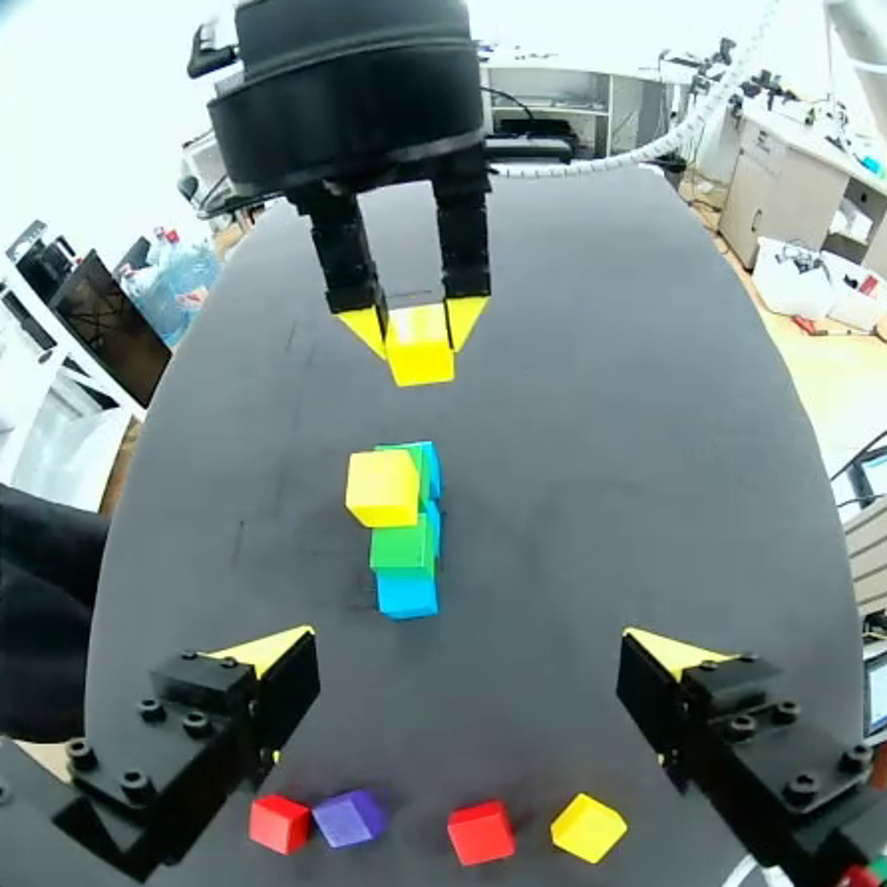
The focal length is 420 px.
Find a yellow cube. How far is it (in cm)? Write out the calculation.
Pixel: (382, 482)
Opposite edges: (382, 452), (382, 526)
Apparent size = 526 − 452 = 74 px
Physical size ≈ 3.7 cm
Distance = focal length × physical size ÷ apparent size = 420 × 3.7 ÷ 74 = 21.0 cm
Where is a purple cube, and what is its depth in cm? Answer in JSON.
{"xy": [353, 820], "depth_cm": 17.6}
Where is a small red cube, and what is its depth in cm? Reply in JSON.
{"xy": [480, 832], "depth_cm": 17.1}
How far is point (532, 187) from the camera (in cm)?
49.1
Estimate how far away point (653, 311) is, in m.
0.359
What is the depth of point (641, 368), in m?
0.328
